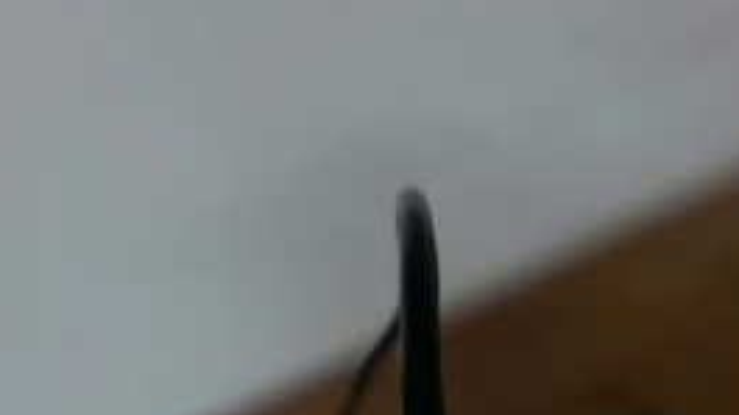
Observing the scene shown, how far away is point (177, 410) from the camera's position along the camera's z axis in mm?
566

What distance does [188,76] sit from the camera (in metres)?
0.44

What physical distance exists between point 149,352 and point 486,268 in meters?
0.22

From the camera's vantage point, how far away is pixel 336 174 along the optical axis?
0.51 metres

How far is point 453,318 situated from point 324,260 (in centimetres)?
12.3

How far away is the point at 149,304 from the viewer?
0.51 meters

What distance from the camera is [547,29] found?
1.652 feet

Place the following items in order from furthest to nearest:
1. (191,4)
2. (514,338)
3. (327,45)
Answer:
(514,338) → (327,45) → (191,4)

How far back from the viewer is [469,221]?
1.855ft

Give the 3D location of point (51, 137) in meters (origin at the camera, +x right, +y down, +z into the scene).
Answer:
(-0.147, -0.031, 0.434)

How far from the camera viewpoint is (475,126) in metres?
0.53

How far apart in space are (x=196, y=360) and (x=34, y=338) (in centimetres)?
9.6

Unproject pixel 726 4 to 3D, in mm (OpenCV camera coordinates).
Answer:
(211, -119, 542)

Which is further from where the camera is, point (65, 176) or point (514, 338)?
point (514, 338)

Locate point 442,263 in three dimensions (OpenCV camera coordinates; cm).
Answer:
(4.7, 3.7, 57.7)

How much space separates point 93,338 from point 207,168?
122 millimetres

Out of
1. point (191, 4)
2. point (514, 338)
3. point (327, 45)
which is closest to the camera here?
point (191, 4)

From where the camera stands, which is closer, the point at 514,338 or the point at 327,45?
the point at 327,45

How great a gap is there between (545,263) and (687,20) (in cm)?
18.0

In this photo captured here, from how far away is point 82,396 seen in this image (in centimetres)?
52.8

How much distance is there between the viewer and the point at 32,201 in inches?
17.60

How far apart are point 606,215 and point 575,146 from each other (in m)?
0.07
